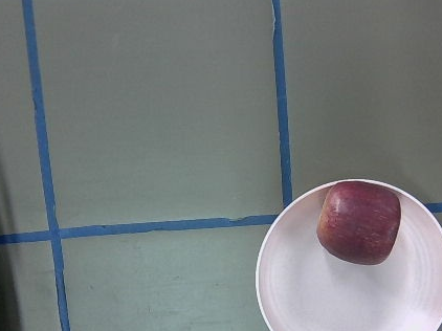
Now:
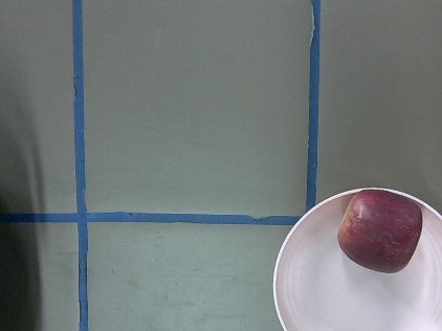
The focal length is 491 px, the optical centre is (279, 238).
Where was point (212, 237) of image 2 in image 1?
[189, 243]
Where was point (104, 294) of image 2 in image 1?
[84, 311]
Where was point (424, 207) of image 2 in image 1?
[402, 195]
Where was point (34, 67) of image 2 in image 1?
out of view
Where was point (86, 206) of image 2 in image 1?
[58, 223]
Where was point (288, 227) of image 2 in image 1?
[266, 227]
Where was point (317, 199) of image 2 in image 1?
[294, 195]
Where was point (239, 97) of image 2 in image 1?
[204, 98]
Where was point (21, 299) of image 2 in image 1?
[0, 323]
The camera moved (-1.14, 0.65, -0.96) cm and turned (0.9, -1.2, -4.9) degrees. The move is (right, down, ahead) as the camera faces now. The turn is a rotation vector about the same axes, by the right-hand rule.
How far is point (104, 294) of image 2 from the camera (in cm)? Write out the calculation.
Same point in image 1: (84, 311)
Lens distortion: small
Corrected for the turn = (84, 311) rotated by (-0.9, 1.2, 4.9) degrees = (90, 302)
Parallax in x = 90 - 104 = -14 px
Pixels from centre = 90 - 279 = -189 px
Depth = (focal length * move right - pixels from centre * move ahead) / parallax = (491 * (-1.14) - (-189) * (-0.96)) / (-14) = (-559.74 - 181.44) / (-14) = -741.18 / (-14) = 52.9 cm
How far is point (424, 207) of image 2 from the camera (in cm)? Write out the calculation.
Same point in image 1: (402, 195)
Lens distortion: small
Corrected for the turn = (402, 195) rotated by (-0.9, 1.2, 4.9) degrees = (416, 214)
Parallax in x = 416 - 424 = -8 px, too small to triangulate
Depth by eye ~ 48.7 cm
